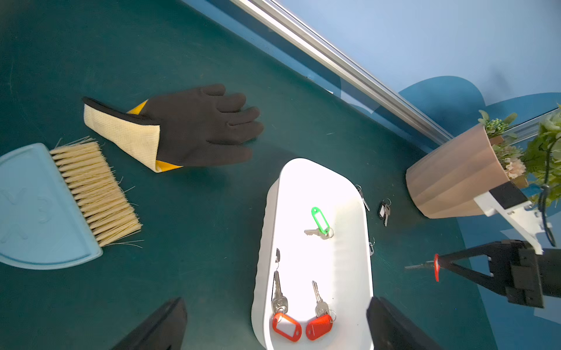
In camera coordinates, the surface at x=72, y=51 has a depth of 23.4 cm.
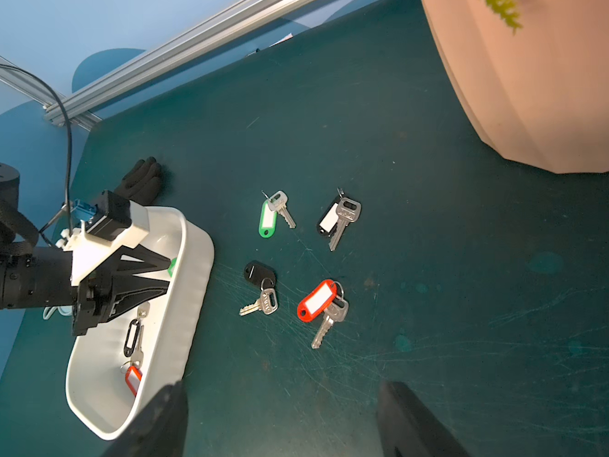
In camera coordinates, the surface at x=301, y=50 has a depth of 46.0 cm.
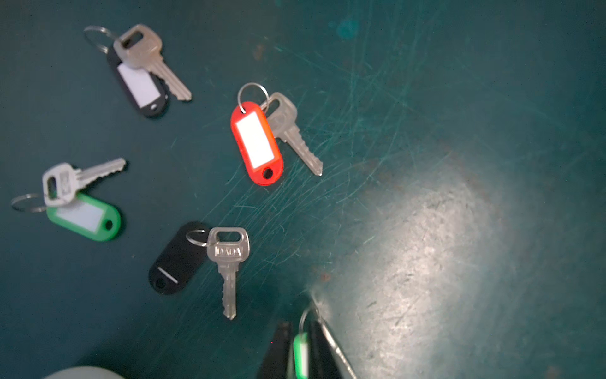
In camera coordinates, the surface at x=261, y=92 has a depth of 12.7 cm.
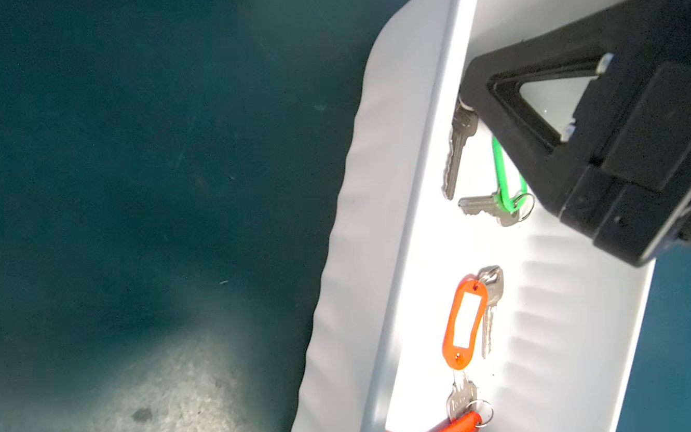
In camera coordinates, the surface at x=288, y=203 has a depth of 13.9 cm.
